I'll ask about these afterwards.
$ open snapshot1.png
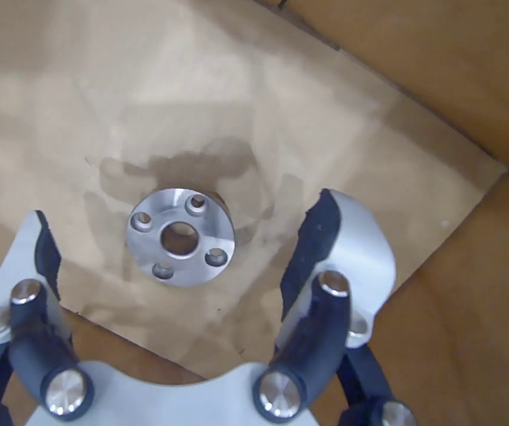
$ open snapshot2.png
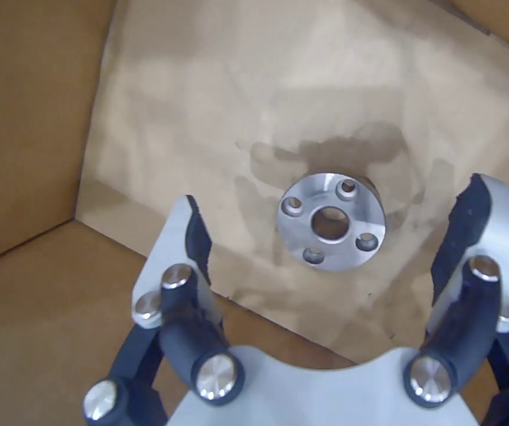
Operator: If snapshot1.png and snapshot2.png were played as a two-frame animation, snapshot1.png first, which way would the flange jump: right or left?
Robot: Right
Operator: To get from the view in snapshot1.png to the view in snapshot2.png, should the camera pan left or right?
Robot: Left
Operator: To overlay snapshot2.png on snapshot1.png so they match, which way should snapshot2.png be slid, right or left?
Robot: Left
